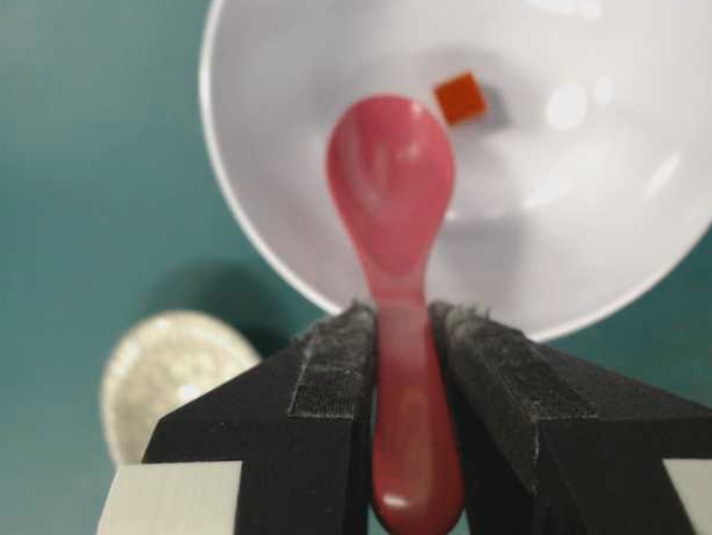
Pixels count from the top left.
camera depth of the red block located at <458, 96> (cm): 25.8
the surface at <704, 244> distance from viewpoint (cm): 27.2
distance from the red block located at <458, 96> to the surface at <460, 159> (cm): 2.4
